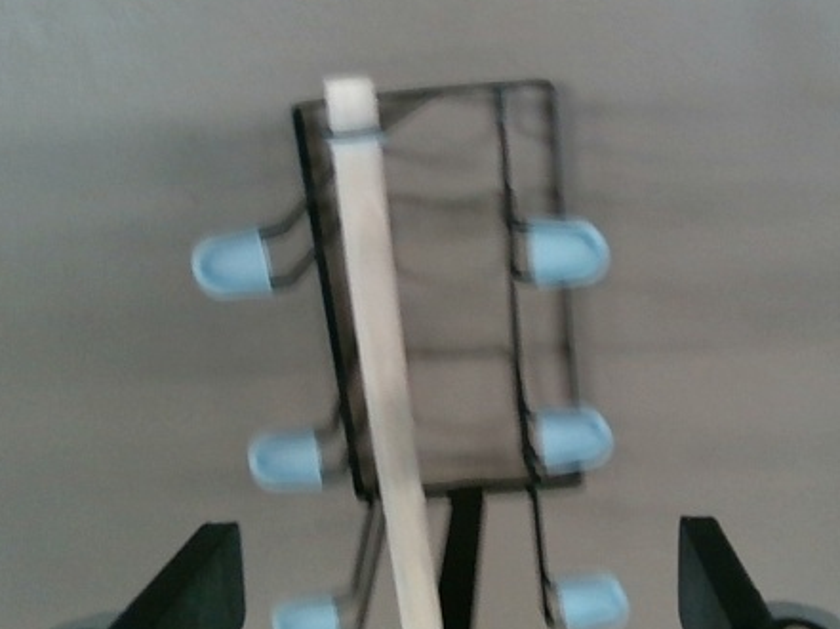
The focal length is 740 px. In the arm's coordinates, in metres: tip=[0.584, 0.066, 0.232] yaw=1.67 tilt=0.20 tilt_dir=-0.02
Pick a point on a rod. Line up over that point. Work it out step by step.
Rod: at (385, 399)
Where the gripper would land: (501, 244)
Gap right in the picture ≈ -0.028 m
Gap up in the picture ≈ 0.004 m
Picture right, in the arm's axes = (cos(yaw), sin(yaw)) = (cos(1.67), sin(1.67)) = (-0.099, 0.995)
Picture up, in the arm's axes = (-sin(yaw), cos(yaw)) = (-0.995, -0.099)
Move = gap right · picture right + gap up · picture up = -0.028 · (-0.099, 0.995) + 0.004 · (-0.995, -0.099) = (-0.001, -0.028) m
Goal = tip + move = (0.584, 0.066) + (-0.001, -0.028) = (0.583, 0.038) m
Distance to move = √((-0.001)² + (-0.028)²) = 0.028 m
Lined up already (within 0.02 m)? 0.028 ≥ 0.02, so no
